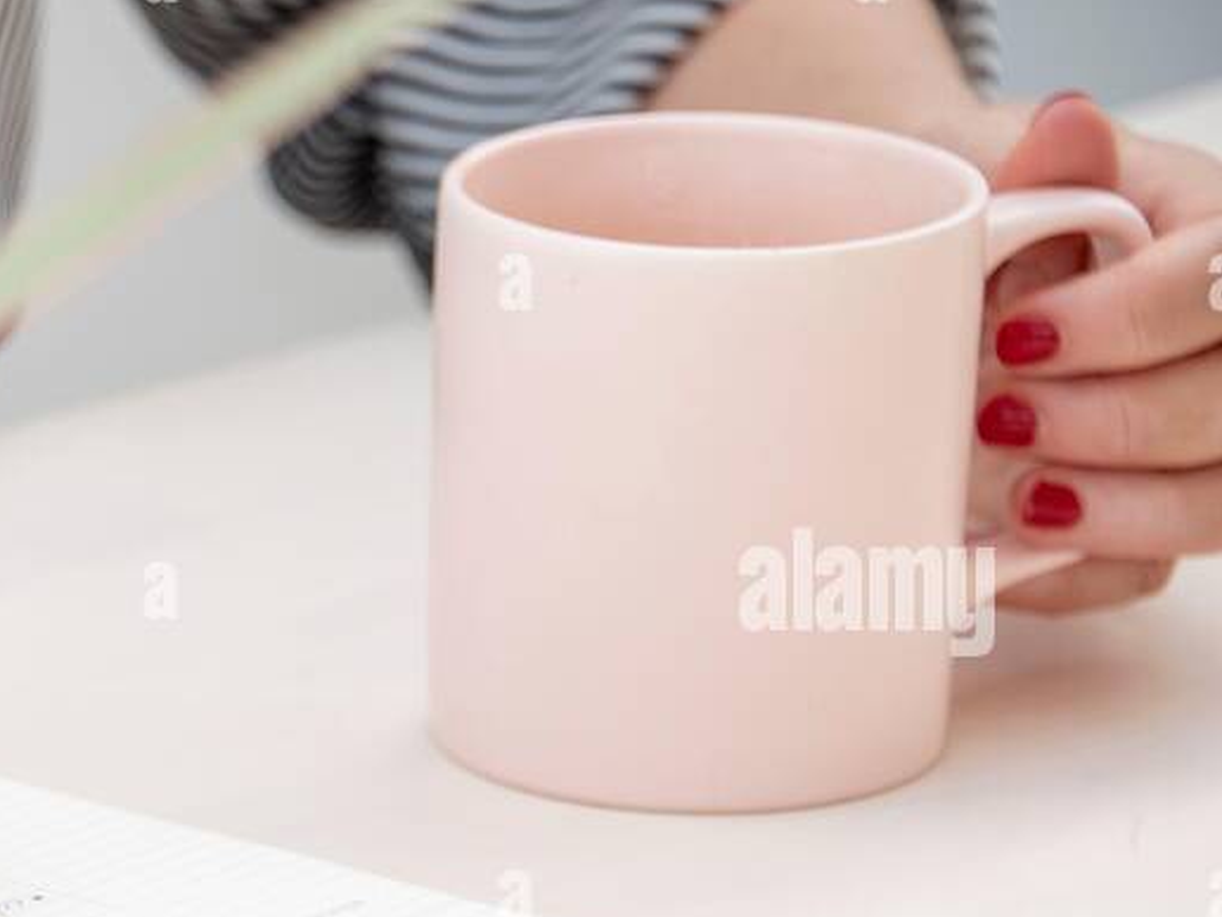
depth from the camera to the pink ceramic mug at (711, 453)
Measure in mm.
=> 947
